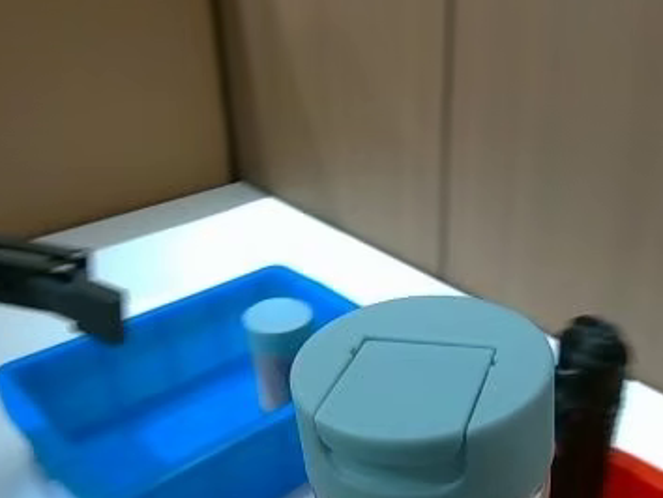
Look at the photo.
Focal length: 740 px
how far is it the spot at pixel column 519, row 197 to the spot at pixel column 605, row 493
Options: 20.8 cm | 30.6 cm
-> 30.6 cm
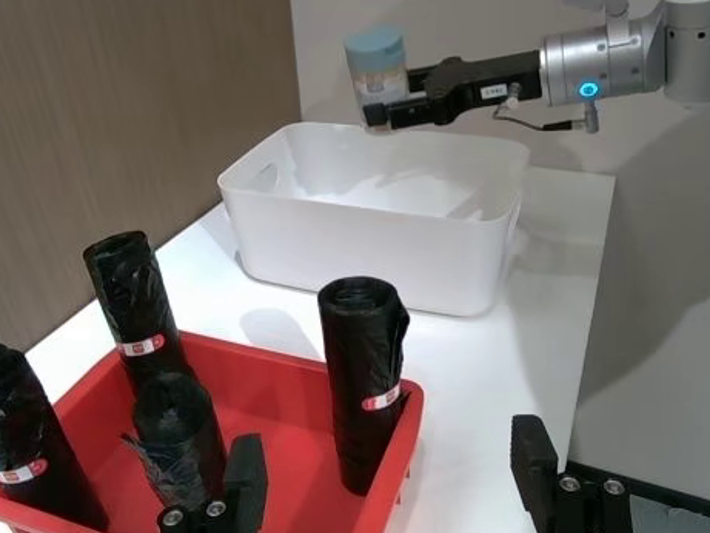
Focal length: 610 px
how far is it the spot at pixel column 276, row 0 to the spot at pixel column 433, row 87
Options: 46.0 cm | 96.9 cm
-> 46.0 cm
